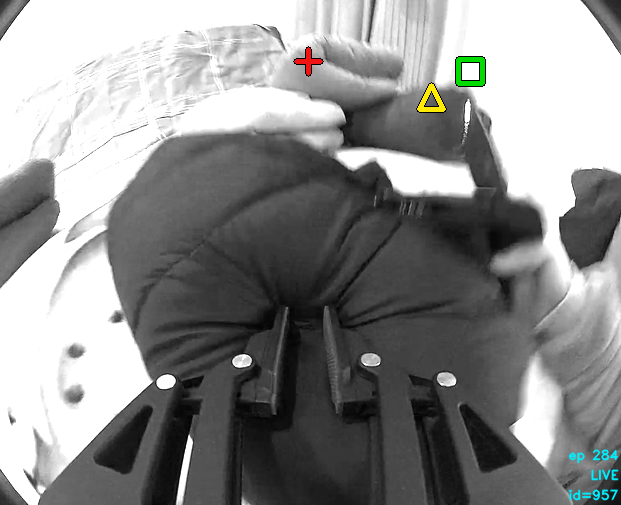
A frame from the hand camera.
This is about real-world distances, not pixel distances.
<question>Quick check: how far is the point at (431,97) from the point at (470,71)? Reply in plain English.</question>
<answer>It's about 31.0 in.</answer>
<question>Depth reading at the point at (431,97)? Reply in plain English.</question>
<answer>Maybe 12.7 in.</answer>
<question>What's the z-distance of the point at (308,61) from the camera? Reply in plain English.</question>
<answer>It's 13.0 in away.</answer>
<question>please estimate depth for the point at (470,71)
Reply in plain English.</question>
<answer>The depth is 27.1 in.</answer>
